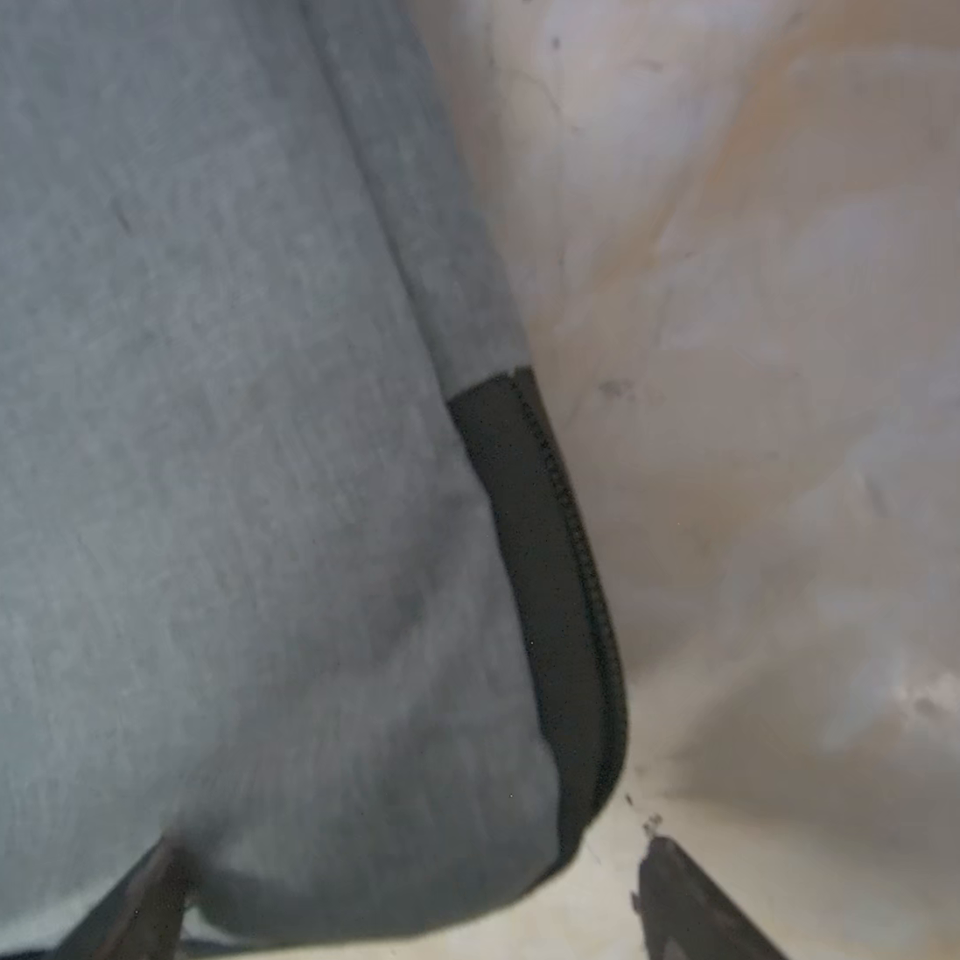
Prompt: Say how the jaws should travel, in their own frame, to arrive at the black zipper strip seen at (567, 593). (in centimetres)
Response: 2.5 centimetres right, 3.1 centimetres up and 2.0 centimetres forward

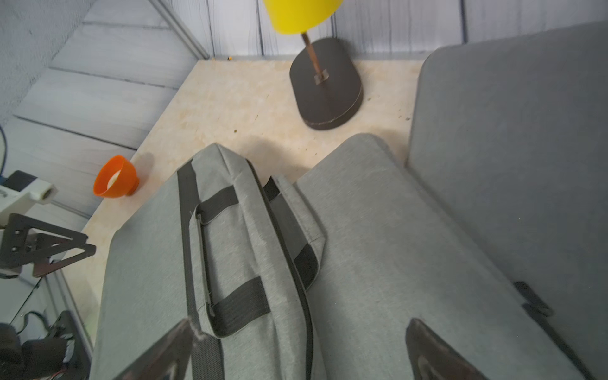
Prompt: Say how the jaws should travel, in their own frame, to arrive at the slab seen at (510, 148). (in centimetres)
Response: 21.1 centimetres right, 3.4 centimetres up and 15.3 centimetres forward

